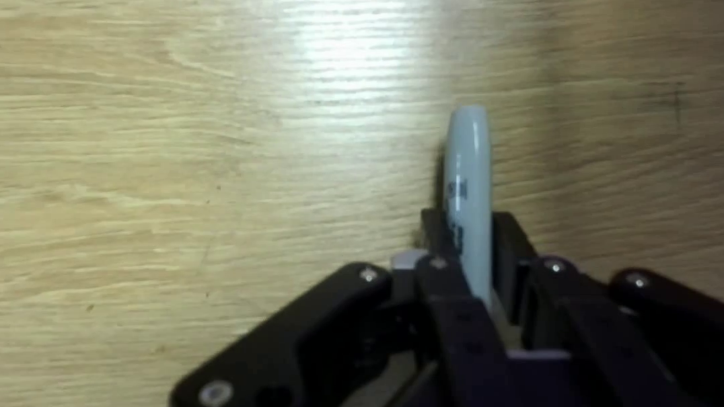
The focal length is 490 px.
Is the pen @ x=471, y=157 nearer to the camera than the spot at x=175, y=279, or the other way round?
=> Should be the pen @ x=471, y=157.
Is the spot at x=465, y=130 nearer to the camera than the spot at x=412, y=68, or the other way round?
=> Should be the spot at x=465, y=130.
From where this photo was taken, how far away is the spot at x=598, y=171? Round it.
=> Its depth is about 19 centimetres.
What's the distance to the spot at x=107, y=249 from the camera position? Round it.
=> Roughly 19 centimetres.
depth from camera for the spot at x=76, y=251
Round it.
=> I'd say 19 centimetres.
